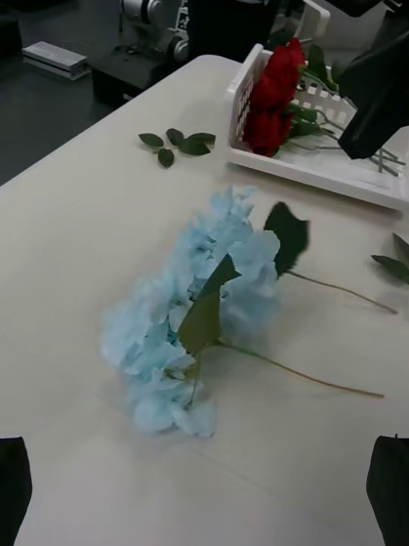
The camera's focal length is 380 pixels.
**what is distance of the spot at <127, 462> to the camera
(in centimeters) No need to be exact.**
About 34 centimeters

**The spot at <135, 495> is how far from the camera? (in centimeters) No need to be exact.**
About 32 centimeters

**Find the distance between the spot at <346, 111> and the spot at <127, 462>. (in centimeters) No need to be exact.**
About 74 centimeters

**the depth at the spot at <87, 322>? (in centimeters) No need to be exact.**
About 42 centimeters

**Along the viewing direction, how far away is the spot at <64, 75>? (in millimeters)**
About 2375 millimeters

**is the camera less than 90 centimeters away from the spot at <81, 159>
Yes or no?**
Yes

